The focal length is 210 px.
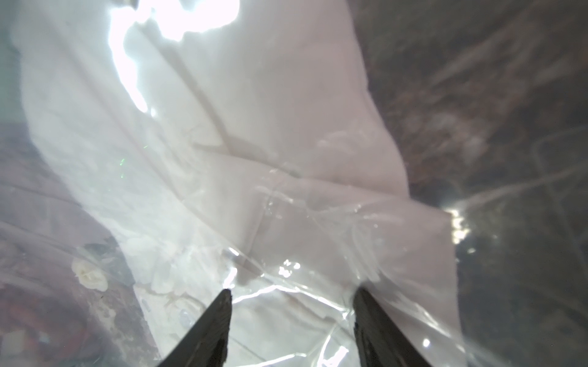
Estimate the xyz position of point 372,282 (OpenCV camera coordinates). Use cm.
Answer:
(3.7, 4.2, 9.3)

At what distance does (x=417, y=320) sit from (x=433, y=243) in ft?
0.119

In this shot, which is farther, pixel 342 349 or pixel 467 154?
pixel 342 349

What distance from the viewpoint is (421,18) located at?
63mm

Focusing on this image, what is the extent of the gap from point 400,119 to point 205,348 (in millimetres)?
98

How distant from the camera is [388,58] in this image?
2.74 inches

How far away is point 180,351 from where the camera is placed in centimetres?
6.2

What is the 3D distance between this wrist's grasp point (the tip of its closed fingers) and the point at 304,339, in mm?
48

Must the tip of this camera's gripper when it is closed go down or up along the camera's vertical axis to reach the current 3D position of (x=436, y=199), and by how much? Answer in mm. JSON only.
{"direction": "up", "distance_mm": 45}

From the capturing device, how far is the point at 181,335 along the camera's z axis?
0.597 feet

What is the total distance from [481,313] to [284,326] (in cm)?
9.8

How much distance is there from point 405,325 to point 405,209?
5.3 centimetres

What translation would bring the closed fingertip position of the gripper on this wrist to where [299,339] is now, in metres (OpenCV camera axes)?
(0.005, 0.038, 0.031)

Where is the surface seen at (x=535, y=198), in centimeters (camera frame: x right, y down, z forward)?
(7.7, 0.4, 6.5)

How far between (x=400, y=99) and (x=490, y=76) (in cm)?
2.4

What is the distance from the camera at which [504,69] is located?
0.195ft

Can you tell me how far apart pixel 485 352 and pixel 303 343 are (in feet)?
0.289

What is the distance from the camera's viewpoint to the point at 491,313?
0.080 meters

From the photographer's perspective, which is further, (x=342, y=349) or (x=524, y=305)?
(x=342, y=349)

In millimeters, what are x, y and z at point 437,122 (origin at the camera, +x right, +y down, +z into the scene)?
(49, -20, 69)

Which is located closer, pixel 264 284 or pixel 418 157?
pixel 418 157

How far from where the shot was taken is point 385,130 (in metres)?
0.077

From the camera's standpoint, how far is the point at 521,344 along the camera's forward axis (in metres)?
0.079

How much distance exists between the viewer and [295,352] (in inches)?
5.18

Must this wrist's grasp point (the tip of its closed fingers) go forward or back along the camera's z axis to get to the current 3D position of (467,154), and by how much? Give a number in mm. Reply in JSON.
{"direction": "back", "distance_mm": 26}
